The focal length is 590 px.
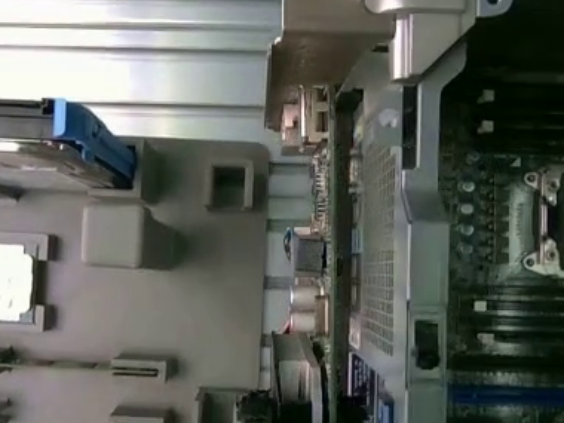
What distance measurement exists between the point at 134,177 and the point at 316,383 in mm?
256

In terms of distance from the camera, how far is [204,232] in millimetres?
401

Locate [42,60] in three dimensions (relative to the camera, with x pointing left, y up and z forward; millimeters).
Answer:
(171, 108, 419)

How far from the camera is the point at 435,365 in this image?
235mm

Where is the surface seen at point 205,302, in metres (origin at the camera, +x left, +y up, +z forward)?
(0.052, -0.062, 0.396)

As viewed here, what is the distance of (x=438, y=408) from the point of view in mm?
233

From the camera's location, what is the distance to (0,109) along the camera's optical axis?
25.5 centimetres

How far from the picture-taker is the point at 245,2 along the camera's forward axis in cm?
42.3

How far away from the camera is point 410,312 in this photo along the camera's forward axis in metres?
0.237

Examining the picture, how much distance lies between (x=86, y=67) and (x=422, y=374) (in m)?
0.317

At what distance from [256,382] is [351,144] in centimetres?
17.3

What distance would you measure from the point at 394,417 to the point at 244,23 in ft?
0.955

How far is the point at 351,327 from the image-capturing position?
0.382 meters

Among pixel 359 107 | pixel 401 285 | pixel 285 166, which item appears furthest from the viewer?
pixel 285 166

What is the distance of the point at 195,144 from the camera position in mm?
406

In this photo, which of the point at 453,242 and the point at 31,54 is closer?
the point at 453,242

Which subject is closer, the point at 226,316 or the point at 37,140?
the point at 37,140
